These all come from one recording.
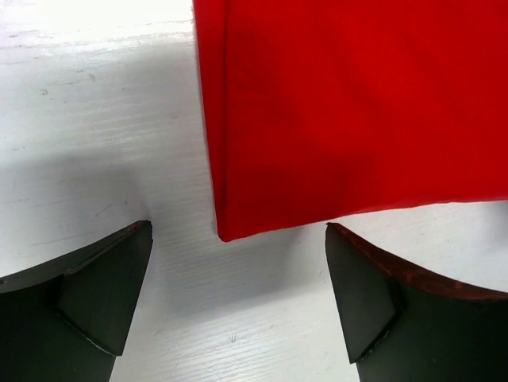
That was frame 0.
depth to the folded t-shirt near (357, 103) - 15.0cm
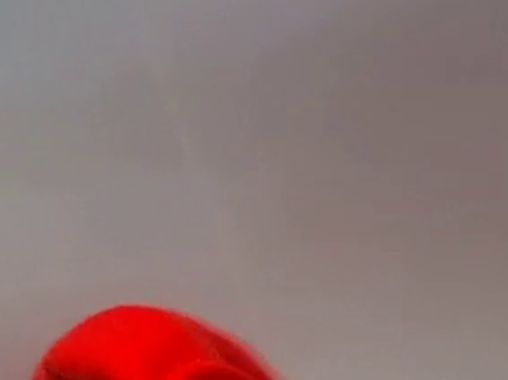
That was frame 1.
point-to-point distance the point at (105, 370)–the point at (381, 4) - 23.9cm
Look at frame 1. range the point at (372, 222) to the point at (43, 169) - 19.5cm
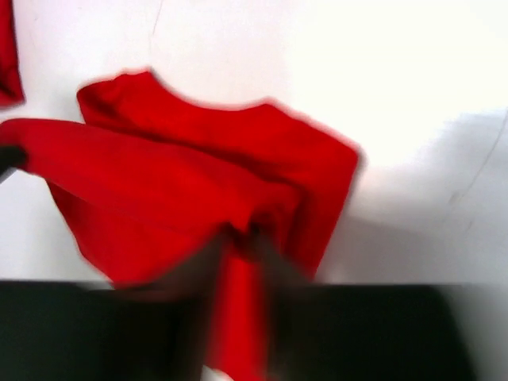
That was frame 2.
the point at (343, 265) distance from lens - 19.9cm
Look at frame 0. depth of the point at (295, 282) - 19.3cm
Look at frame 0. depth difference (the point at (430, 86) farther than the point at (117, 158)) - 2.1cm
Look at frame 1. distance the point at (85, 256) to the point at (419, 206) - 22.0cm
